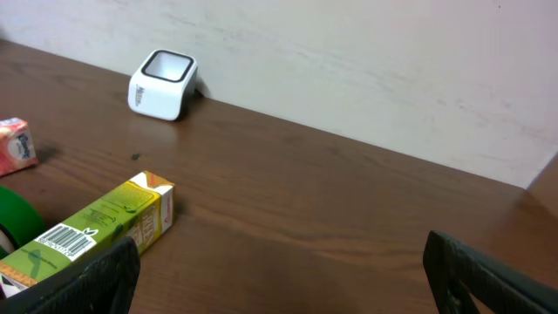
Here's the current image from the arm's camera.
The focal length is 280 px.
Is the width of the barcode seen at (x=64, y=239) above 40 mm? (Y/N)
N.
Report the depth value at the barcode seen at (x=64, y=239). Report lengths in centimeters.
19.6 cm.
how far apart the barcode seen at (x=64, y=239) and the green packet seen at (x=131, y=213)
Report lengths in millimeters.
47 mm.
